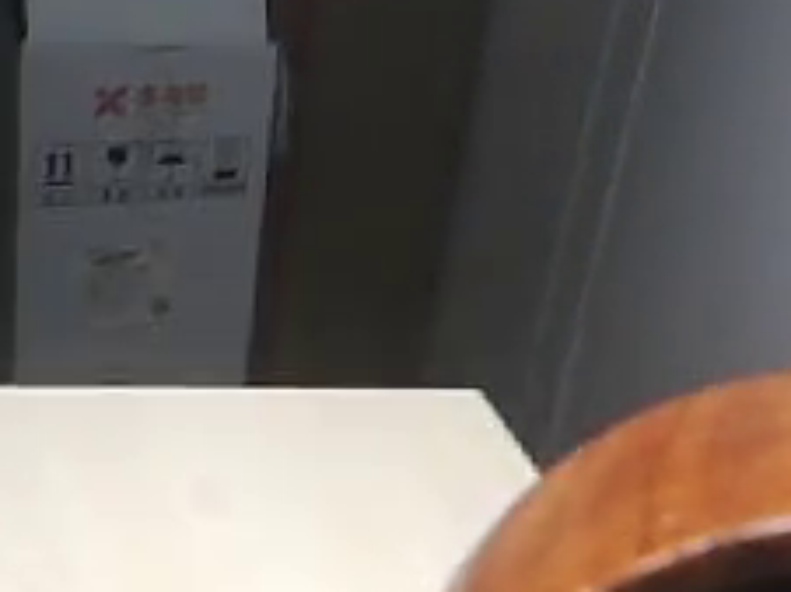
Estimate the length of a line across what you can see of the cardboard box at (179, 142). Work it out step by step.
Physical size ≈ 20.5 cm
Edges: (21, 139), (266, 145)
Apparent size = √((266 − 21)² + (145 − 139)²) = 245 px
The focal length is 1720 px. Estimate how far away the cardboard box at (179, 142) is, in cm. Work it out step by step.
Depth = focal length × physical size ÷ apparent size = 1720 × 20.5 ÷ 245 = 143.9 cm
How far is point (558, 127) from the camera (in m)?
1.542
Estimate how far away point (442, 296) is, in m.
1.768
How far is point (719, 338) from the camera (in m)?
1.306
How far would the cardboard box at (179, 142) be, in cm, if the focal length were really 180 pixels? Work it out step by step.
Depth = focal length × physical size ÷ apparent size = 180 × 20.5 ÷ 245 = 15.1 cm
